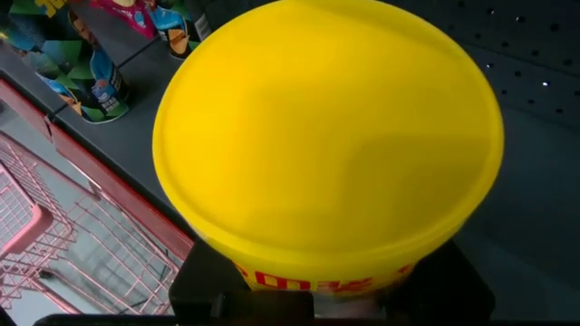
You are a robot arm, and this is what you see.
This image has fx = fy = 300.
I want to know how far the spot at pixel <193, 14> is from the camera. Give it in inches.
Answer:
14 in.
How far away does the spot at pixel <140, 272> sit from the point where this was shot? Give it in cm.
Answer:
115 cm.
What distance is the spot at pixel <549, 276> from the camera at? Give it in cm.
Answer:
23 cm.
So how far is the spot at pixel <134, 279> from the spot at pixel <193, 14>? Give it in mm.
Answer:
1119 mm.
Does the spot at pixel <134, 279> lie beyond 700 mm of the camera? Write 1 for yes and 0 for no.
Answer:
1
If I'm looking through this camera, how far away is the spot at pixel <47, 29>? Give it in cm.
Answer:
26 cm.
